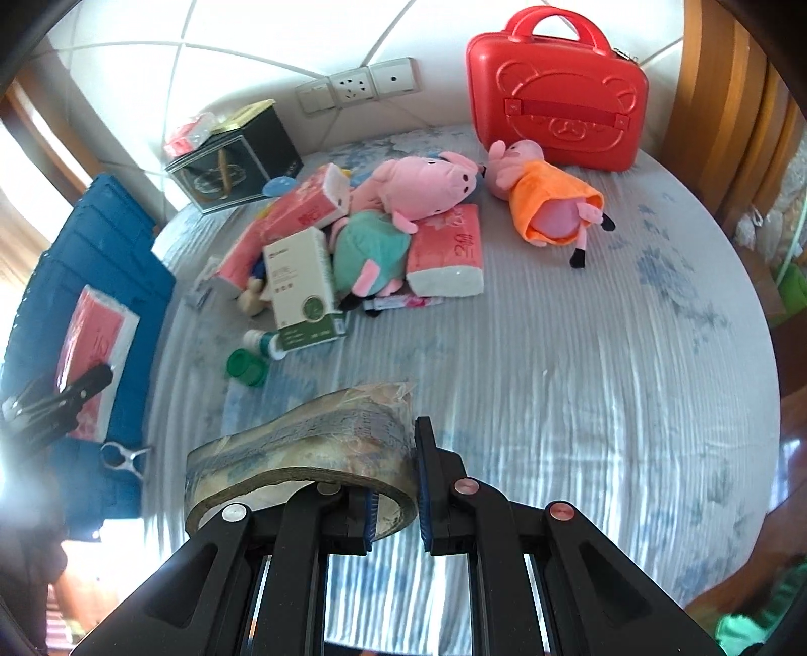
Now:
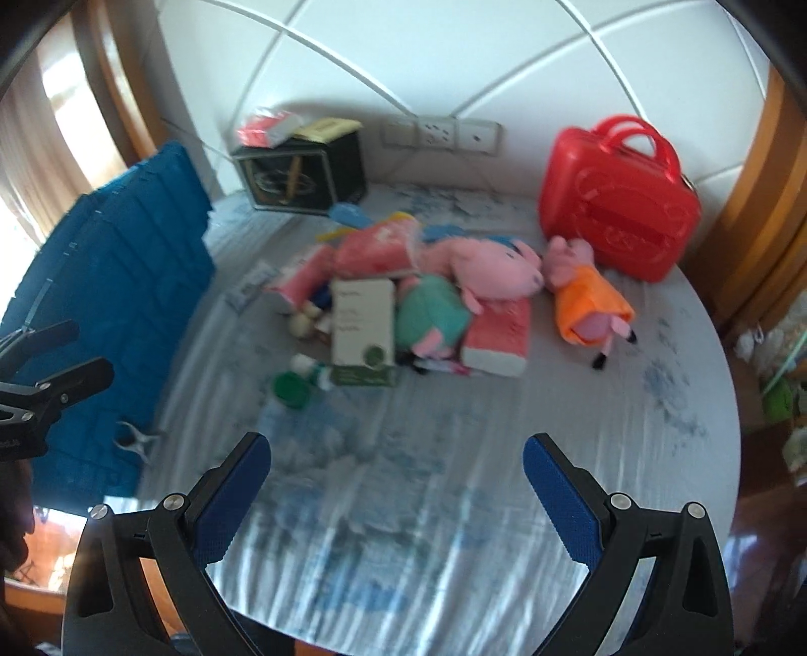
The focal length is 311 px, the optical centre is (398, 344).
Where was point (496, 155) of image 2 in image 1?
[418, 89]
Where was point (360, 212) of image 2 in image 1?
[291, 181]
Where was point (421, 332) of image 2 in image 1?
[357, 269]
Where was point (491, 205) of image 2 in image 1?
[428, 138]
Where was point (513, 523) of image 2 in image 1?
[512, 465]
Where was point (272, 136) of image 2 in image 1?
[193, 139]
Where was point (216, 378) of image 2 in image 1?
[185, 378]
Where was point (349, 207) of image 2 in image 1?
[280, 180]
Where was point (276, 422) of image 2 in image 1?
[241, 406]
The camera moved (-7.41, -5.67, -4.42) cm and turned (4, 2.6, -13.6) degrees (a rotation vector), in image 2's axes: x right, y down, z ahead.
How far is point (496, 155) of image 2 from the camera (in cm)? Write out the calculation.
In image 1: (418, 89)
Lens distortion: too large to triangulate
Estimated depth: about 56.4 cm
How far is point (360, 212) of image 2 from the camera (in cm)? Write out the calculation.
In image 1: (291, 181)
Lens distortion: too large to triangulate
Estimated depth: about 54.7 cm
